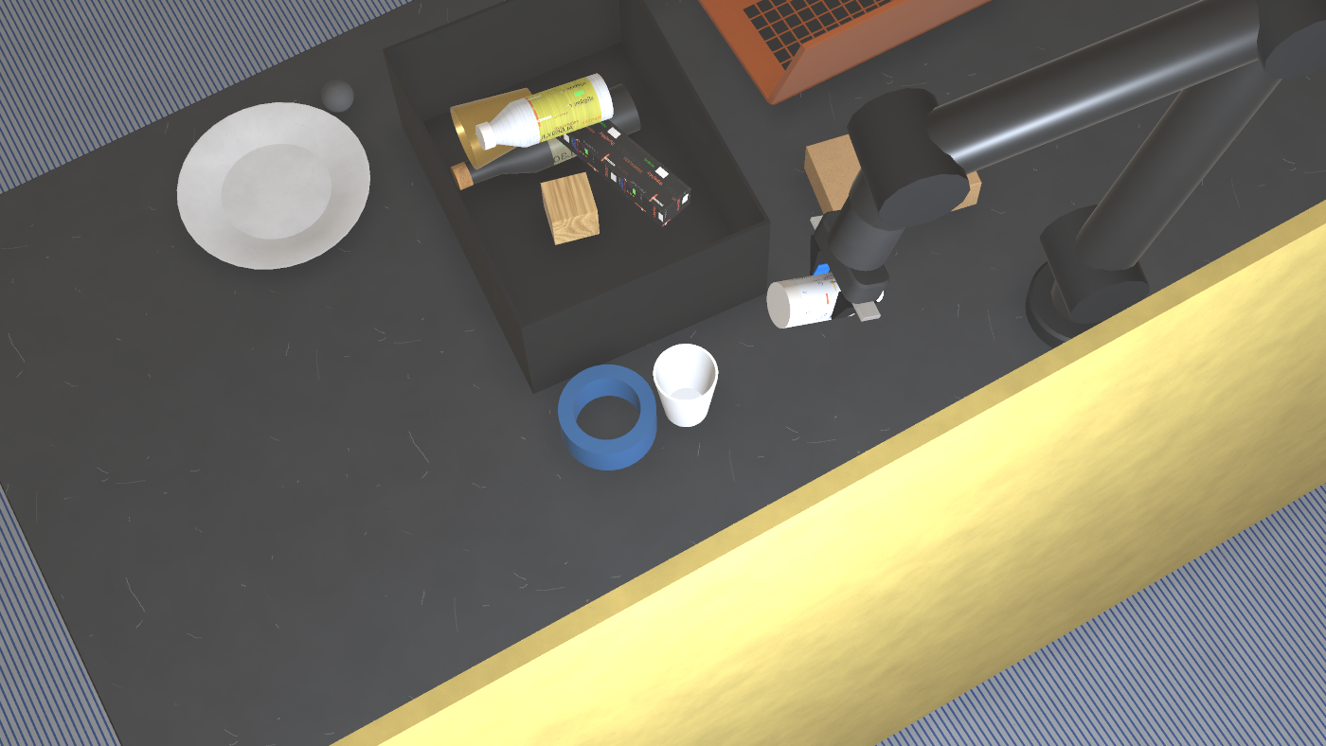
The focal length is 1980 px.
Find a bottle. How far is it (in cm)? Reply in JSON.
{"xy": [548, 114], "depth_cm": 225.3}
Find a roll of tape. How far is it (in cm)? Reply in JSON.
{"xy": [602, 386], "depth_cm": 225.1}
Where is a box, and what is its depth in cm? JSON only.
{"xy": [630, 169], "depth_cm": 229.0}
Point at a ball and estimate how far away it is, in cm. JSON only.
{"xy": [337, 96], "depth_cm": 241.3}
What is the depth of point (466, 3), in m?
2.512
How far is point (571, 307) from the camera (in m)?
2.134
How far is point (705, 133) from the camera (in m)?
2.270
